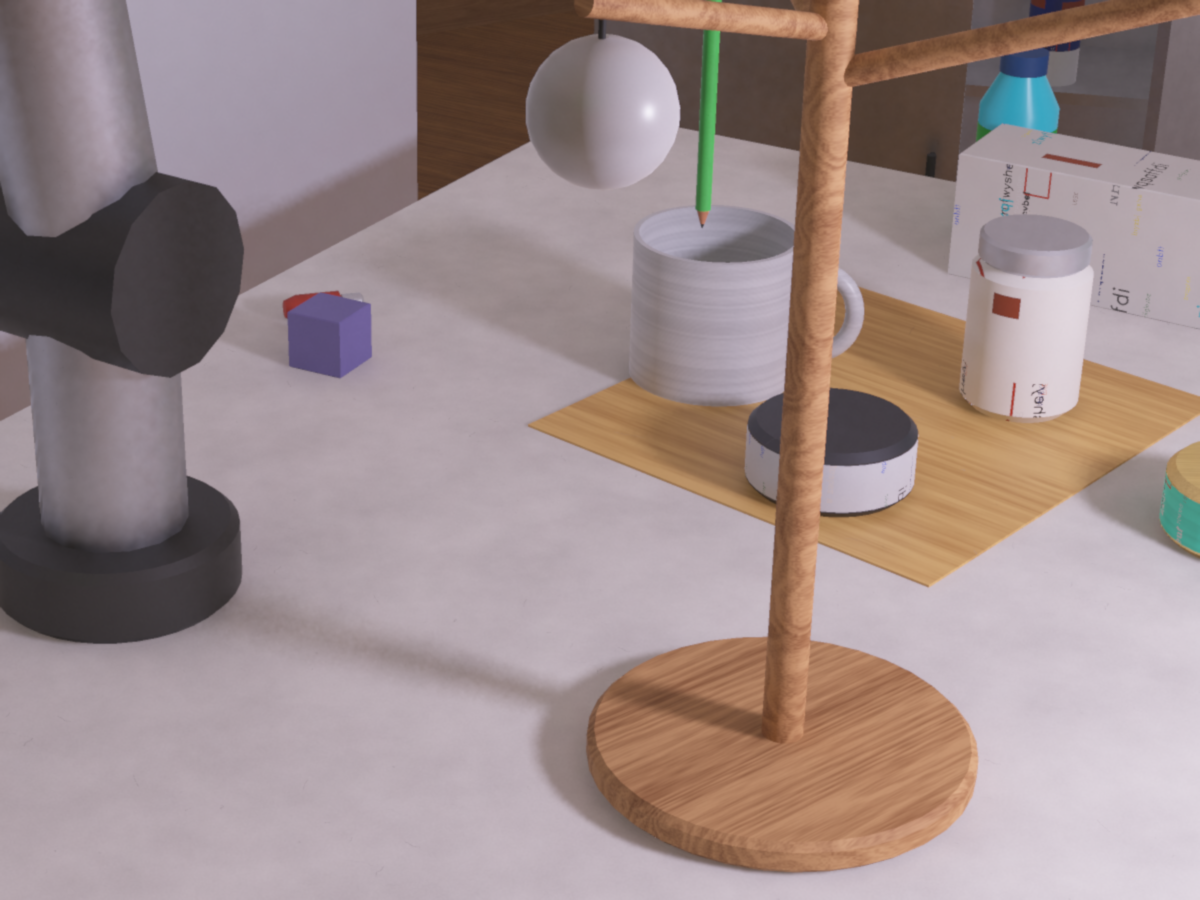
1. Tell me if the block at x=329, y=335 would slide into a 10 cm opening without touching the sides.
yep
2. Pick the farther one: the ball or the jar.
jar
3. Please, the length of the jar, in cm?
11
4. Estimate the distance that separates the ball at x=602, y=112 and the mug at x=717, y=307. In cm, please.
50
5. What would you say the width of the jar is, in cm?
6
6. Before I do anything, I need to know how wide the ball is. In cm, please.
5
